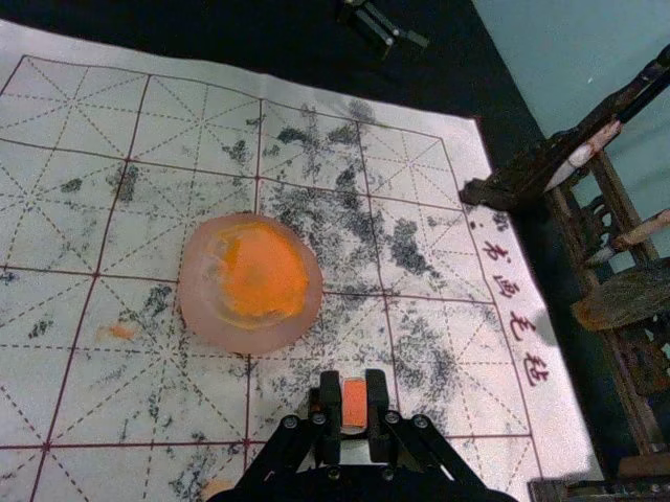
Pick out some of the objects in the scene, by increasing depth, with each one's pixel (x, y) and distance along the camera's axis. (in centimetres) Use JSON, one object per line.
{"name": "calligraphy brush", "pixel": [638, 293], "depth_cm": 23.9}
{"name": "pink round dish", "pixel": [199, 293], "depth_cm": 26.0}
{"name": "calligraphy brush", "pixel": [623, 242], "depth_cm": 27.0}
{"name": "white calligraphy felt mat", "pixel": [111, 158], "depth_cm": 30.8}

